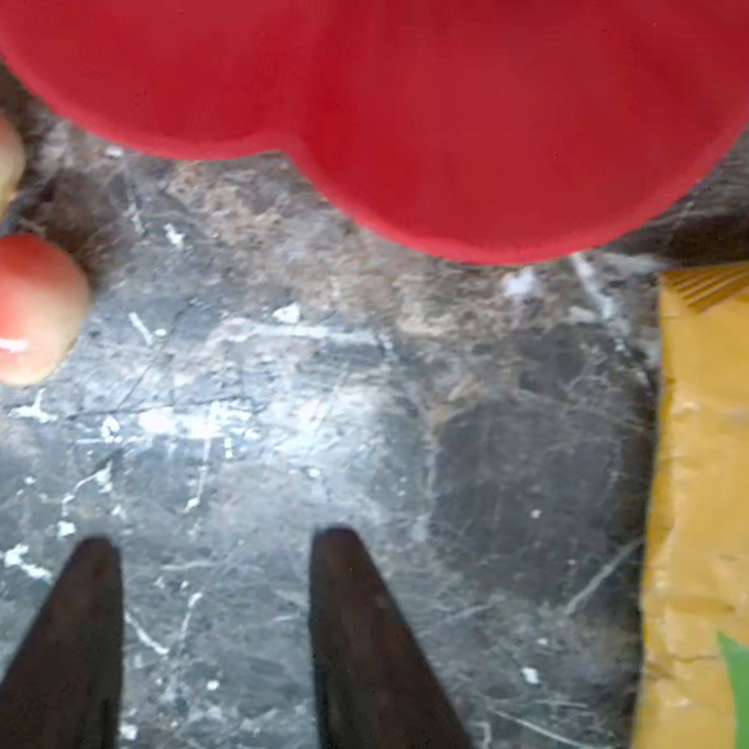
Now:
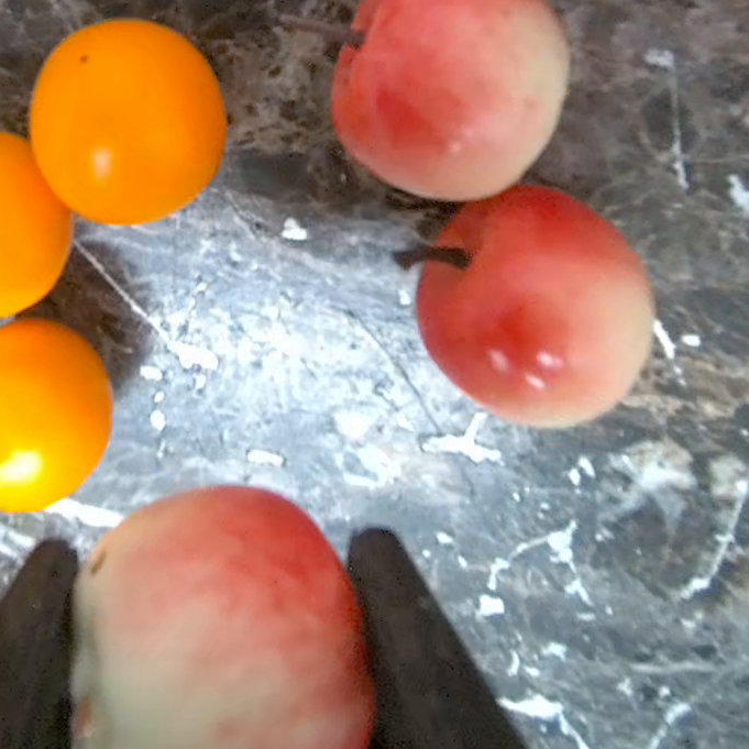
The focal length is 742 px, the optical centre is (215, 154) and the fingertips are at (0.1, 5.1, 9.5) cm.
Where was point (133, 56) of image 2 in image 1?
out of view
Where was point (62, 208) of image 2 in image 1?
out of view
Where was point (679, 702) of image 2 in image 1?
[195, 591]
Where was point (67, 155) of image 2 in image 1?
out of view
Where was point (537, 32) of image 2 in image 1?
out of view
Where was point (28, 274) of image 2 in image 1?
out of view
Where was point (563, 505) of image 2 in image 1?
[101, 450]
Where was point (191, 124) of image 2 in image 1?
out of view
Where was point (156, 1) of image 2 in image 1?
out of view
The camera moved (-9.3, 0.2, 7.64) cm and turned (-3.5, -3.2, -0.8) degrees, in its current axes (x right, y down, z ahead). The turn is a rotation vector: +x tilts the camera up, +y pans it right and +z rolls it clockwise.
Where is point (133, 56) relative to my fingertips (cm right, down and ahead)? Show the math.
In image 1: out of view, so can't triangulate
Depth by eye ~ 11.8 cm
Right of the camera ~ -1.3 cm
Down from the camera ~ -1.4 cm
From the fingertips = (right, down, depth) - fingertips = (-1.3, -1.4, 11.8) - (0.1, 5.1, 9.5) = (-1.4, -6.5, 2.3) cm
Would closing now pinch that exact spot? no
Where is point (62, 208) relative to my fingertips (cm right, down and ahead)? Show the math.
In image 1: out of view, so can't triangulate
Depth by eye ~ 13.5 cm
Right of the camera = (x - centre x) * depth / focal length = (62 - 215) * 13.5 / 742 = -2.8 cm
Down from the camera = (y - centre y) * depth / focal length = (208 - 154) * 13.5 / 742 = 1.0 cm
From the fingertips = (right, down, depth) - fingertips = (-2.8, 1.0, 13.5) - (0.1, 5.1, 9.5) = (-2.9, -4.1, 4.0) cm
Would closing now pinch that exact spot? no
